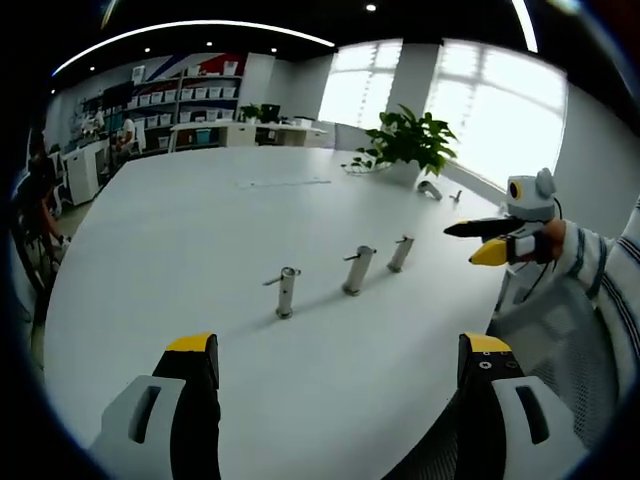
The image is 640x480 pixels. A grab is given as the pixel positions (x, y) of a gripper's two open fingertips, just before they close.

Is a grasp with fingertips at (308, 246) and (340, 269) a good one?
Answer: No

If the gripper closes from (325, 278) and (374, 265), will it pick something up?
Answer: Yes

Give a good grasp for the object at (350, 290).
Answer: [[339, 259], [374, 283]]

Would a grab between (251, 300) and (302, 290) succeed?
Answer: Yes

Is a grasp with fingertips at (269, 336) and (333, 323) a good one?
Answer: No

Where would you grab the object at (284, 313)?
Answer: [[270, 286], [300, 298]]

